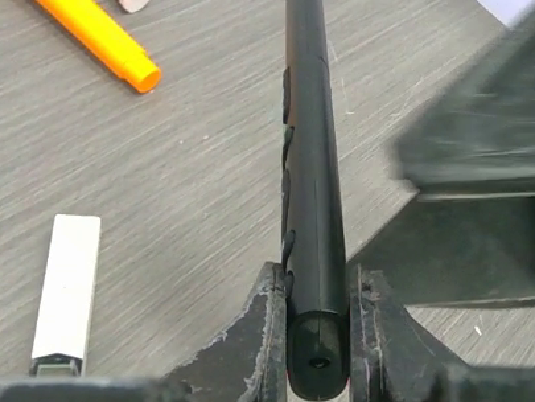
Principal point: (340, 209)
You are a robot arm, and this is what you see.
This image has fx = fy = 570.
Give the position of the long black bar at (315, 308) in the camera frame (x right, y down, z forward), in cm. -0.5, 1.9, 11.0
Assuming the axes x right, y down, z forward, what is the location of the white strip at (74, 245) in cm relative to the camera? -18.0, 2.4, 38.4
